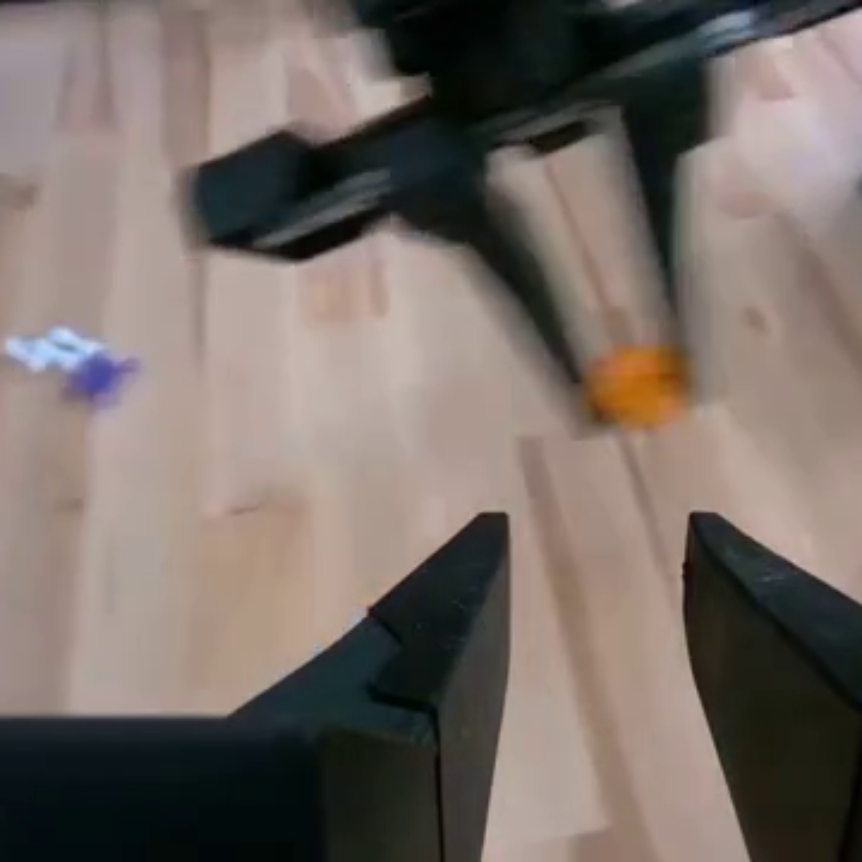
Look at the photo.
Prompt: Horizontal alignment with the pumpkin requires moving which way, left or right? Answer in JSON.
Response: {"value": "right"}

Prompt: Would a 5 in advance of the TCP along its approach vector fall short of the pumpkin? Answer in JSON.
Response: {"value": false}

